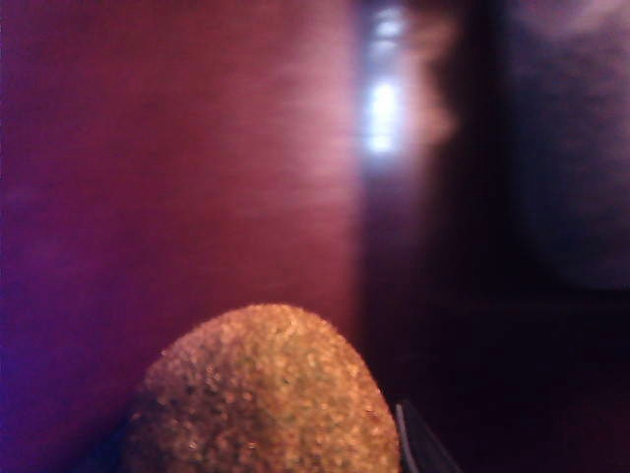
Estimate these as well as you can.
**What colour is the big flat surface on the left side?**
Reddish, shading to purple

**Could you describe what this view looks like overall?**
It is a blurry, dimly lit close-up with a rounded, speckled golden-brown shape at the bottom. A reddish-purple surface fills the left side, while the right side is mostly dark with a dark greyish shape in the upper corner. A bright whitish glow shows near the top.

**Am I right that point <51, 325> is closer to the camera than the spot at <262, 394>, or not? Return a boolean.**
false

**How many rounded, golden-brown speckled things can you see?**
There is one.

